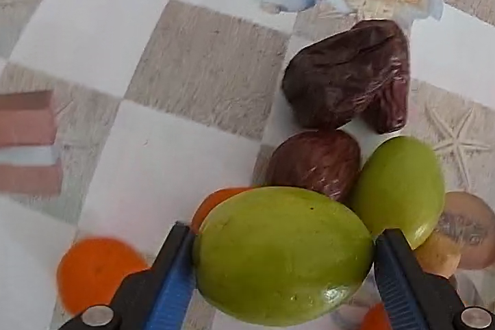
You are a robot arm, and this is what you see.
What's the spatial distance between the small orange at column 94, row 268 and the brown fruit at column 314, row 160?
=> 8.8 centimetres
Planning a pinch grasp: is the green fruit at column 280, row 256 narrower than the 6.7 centimetres finger gap?
=> Yes
Can you tell me which is farther away, the green fruit at column 280, row 256 or the small orange at column 94, row 268?
=> The small orange
